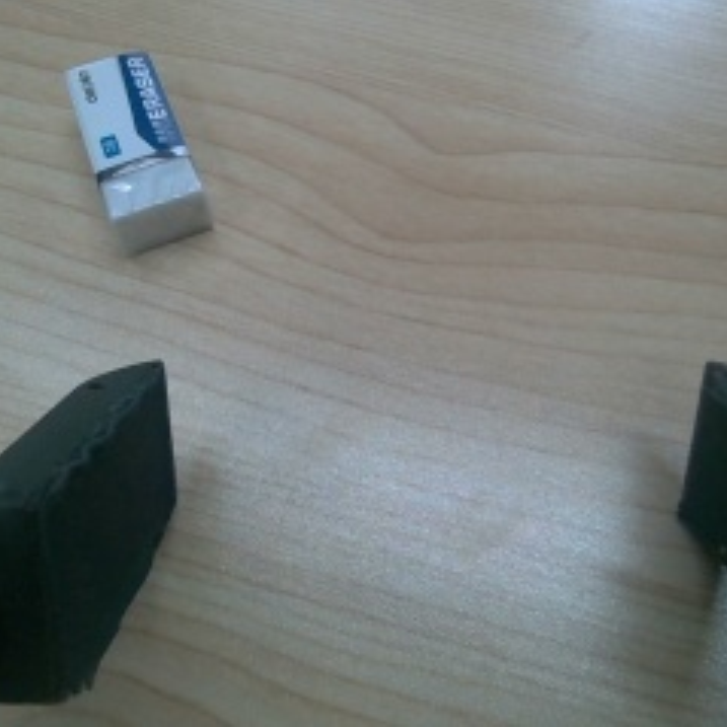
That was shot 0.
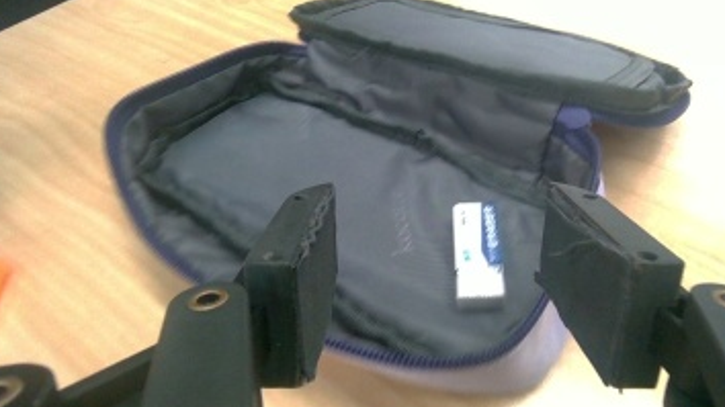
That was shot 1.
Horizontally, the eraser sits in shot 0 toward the left.
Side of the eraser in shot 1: right.
